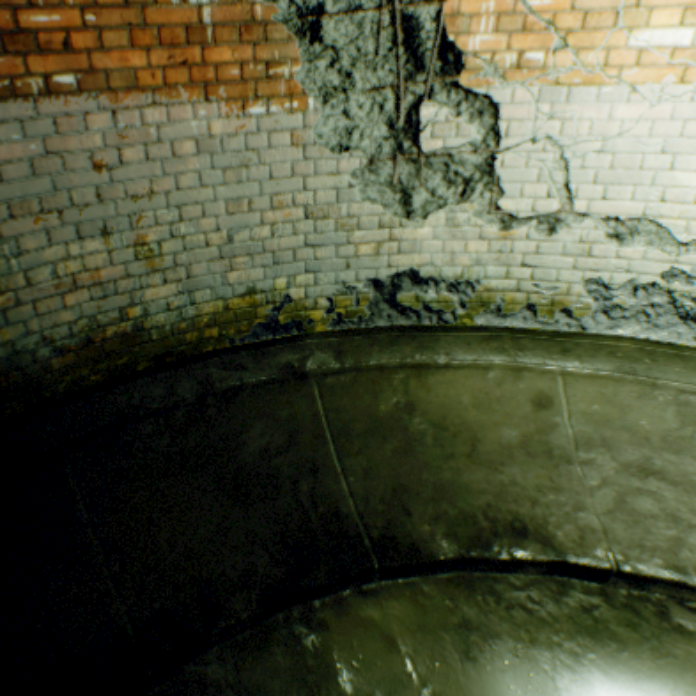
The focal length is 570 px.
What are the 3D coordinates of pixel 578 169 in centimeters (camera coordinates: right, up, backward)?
(136, 108, -360)

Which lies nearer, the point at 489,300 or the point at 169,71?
the point at 169,71

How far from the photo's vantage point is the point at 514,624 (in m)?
2.94

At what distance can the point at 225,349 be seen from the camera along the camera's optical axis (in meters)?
3.80

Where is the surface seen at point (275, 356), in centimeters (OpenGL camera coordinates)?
(-52, -6, -389)

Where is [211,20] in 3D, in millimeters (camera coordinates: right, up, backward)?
(-715, 1695, -2843)

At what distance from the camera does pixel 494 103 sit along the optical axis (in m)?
3.43

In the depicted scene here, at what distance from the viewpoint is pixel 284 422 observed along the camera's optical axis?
3.73 metres

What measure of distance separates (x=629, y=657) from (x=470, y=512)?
959 mm

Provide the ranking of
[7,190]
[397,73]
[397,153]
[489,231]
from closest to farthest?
[7,190] → [397,73] → [397,153] → [489,231]

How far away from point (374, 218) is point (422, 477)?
167cm

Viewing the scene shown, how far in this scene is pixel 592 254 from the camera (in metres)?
3.84

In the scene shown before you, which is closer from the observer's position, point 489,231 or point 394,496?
point 394,496

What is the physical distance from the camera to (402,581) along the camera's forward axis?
311cm

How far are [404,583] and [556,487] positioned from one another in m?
1.13

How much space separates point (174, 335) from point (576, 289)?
8.79 ft

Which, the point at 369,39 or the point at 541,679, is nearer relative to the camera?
the point at 541,679

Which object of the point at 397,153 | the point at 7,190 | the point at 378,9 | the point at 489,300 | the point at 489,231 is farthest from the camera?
the point at 489,300

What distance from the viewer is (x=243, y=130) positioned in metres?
3.19

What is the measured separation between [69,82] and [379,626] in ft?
10.2

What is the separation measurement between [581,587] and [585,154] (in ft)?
8.02

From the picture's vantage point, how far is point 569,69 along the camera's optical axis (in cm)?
333

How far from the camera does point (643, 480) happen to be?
3.62 m
